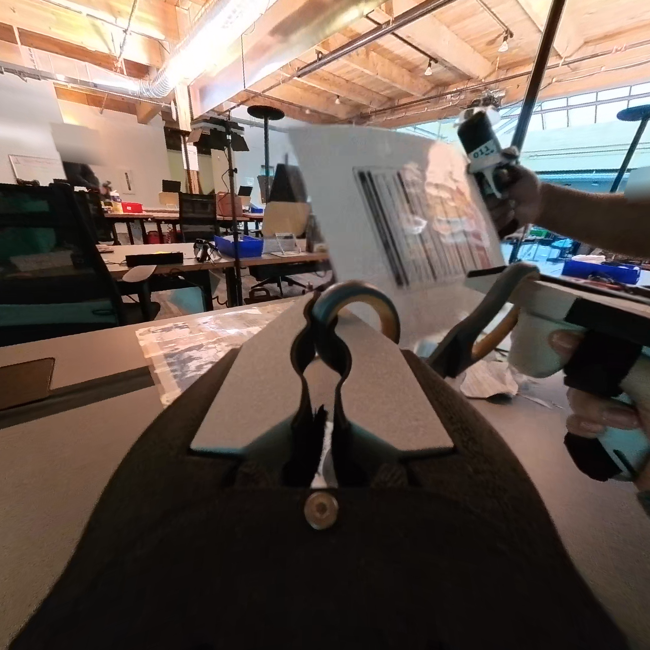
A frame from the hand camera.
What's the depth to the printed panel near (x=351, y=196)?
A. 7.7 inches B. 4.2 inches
A. 7.7 inches
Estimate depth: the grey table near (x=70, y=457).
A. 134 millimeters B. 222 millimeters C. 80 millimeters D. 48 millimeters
B. 222 millimeters
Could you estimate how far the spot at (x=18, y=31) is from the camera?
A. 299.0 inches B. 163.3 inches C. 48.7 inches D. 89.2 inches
B. 163.3 inches
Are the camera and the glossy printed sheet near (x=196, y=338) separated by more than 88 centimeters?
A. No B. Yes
A. No
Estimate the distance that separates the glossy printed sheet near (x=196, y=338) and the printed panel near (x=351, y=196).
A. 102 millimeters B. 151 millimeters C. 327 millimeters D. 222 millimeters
C. 327 millimeters
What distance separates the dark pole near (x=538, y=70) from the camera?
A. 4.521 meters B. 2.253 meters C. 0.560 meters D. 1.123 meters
D. 1.123 meters
